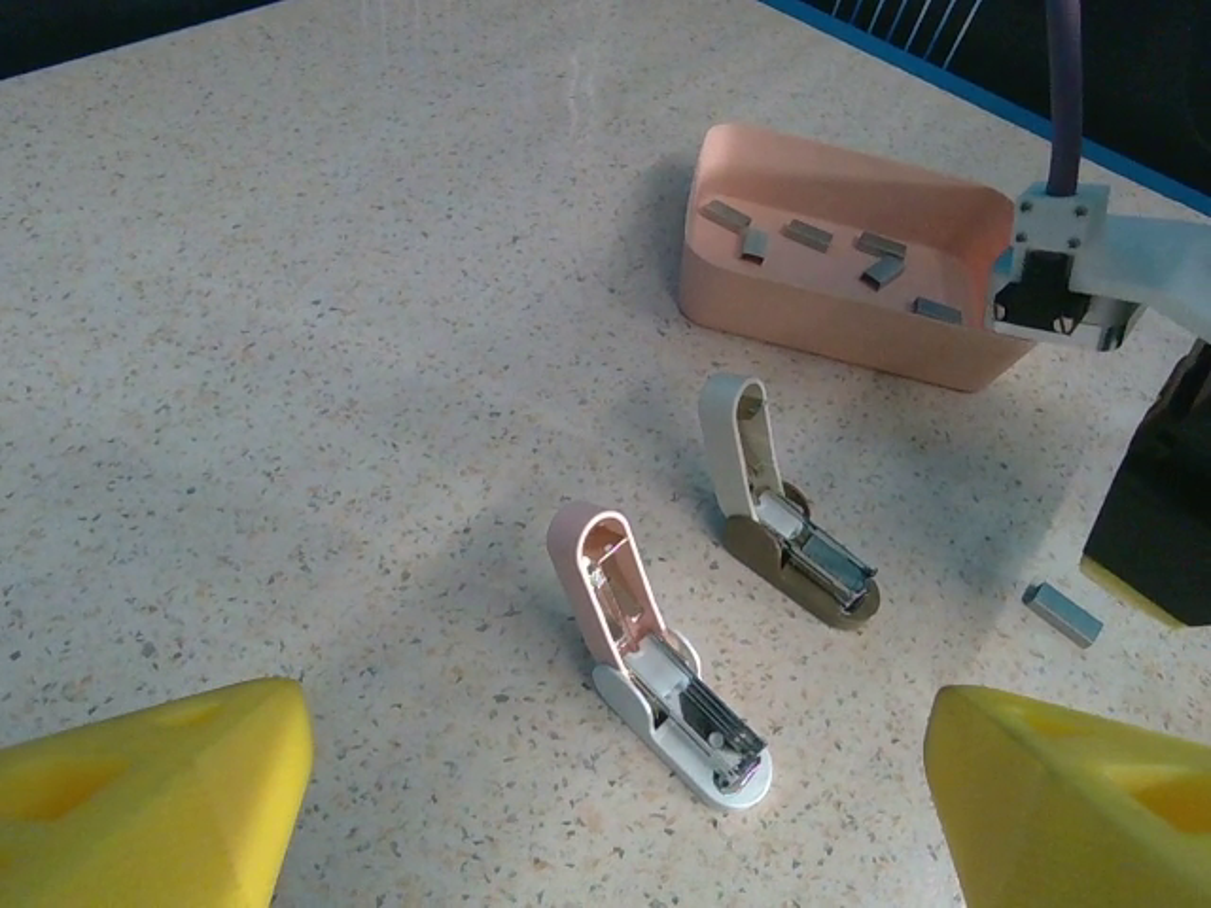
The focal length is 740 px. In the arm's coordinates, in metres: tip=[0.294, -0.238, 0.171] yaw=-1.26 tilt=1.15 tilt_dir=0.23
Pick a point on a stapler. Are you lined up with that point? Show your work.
Stapler: pixel (649, 670)
Where the gripper would land if lowered straight down: (531, 898)
Error right in the image: about 0.033 m
Error up in the image: about 0.063 m
Image right, in the arm's axes = (cos(yaw), sin(yaw)) = (cos(-1.26), sin(-1.26)) = (0.306, -0.952)
Image up, in the arm's axes = (-sin(yaw), cos(yaw)) = (0.952, 0.306)
Move = error right * image right + error up * image up = 0.033 * (0.306, -0.952) + 0.063 * (0.952, 0.306) = (0.070, -0.012) m
Target = tip + move = (0.294, -0.238) + (0.070, -0.012) = (0.364, -0.250) m
Length of the move = sqrt(0.070^2 + (-0.012)^2) = 0.071 m
Lined up (within 0.02 m)? 0.071 >= 0.02, so no
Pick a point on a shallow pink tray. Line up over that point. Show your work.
Shallow pink tray: pixel (805, 301)
Where the gripper would land if lowered straight down: (531, 898)
Error right in the image: about 0.105 m
Error up in the image: about 0.233 m
Image right, in the arm's axes = (cos(yaw), sin(yaw)) = (cos(-1.26), sin(-1.26)) = (0.306, -0.952)
Image up, in the arm's axes = (-sin(yaw), cos(yaw)) = (0.952, 0.306)
Move = error right * image right + error up * image up = 0.105 * (0.306, -0.952) + 0.233 * (0.952, 0.306) = (0.254, -0.029) m
Target = tip + move = (0.294, -0.238) + (0.254, -0.029) = (0.548, -0.267) m
Length of the move = sqrt(0.254^2 + (-0.029)^2) = 0.256 m
Lined up already (within 0.02 m)? 0.256 >= 0.02, so no
